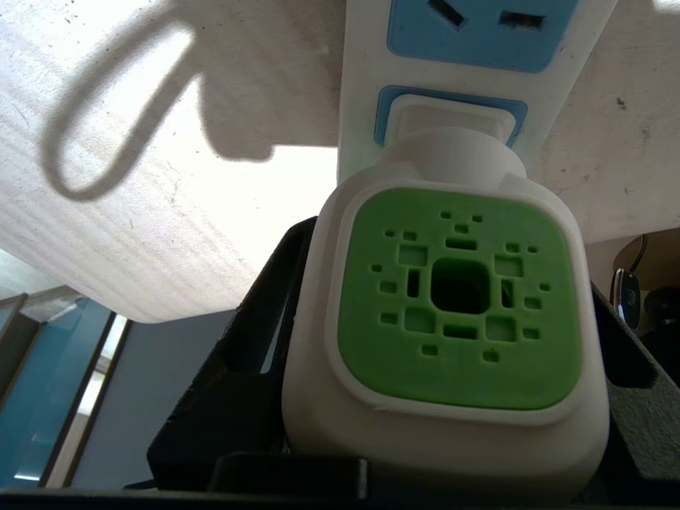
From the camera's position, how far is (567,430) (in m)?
0.066

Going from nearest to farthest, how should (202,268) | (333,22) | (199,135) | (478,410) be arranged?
(478,410) < (333,22) < (199,135) < (202,268)

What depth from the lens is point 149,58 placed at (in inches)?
6.47

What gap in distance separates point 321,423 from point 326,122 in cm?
13.1

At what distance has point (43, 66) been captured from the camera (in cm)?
17.4

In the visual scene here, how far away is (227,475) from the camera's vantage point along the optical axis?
63 mm

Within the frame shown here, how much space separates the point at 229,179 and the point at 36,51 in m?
0.079

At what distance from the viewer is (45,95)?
185 mm

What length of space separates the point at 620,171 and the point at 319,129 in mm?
121

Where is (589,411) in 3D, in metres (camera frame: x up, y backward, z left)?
(-0.024, -0.067, -0.039)

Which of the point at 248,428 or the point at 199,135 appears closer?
the point at 248,428

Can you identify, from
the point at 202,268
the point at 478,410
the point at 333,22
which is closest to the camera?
the point at 478,410

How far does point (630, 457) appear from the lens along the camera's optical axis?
2.62 inches

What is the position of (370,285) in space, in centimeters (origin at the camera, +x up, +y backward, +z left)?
(-0.5, -7.7, -0.5)

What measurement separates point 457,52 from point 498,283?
60 mm

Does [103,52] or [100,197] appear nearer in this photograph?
[103,52]

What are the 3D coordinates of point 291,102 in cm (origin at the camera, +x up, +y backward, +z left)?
(5.6, -17.1, 1.8)

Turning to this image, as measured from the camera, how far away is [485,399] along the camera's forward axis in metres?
0.067

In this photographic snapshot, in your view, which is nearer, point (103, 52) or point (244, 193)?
point (103, 52)

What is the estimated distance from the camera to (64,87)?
0.592 feet

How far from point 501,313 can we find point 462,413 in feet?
0.058

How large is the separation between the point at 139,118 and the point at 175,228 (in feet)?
0.229

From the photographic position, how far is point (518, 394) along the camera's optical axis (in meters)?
0.067
